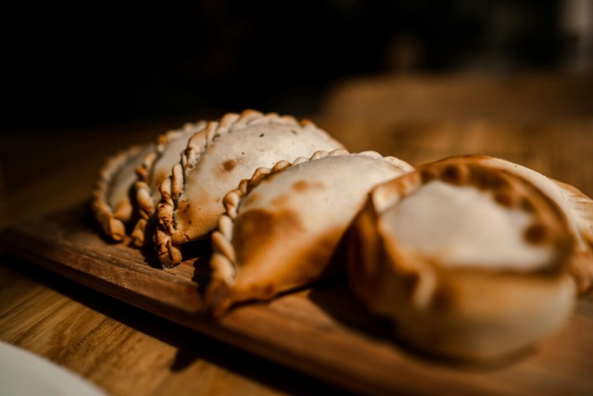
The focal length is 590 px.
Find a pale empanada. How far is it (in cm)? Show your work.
Pixel: (465, 260)
Edges: (351, 228), (575, 289)
Size in the image = sqrt((575 - 351)**2 + (289 - 228)**2) = 232 px
Actual size ~ 8.5 cm
Distance from the camera = focal length * actual size / size in the image = 590 * 8.5 / 232 = 21.6 cm
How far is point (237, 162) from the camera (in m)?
0.311
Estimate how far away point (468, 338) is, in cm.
20.6
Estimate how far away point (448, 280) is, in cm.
20.6
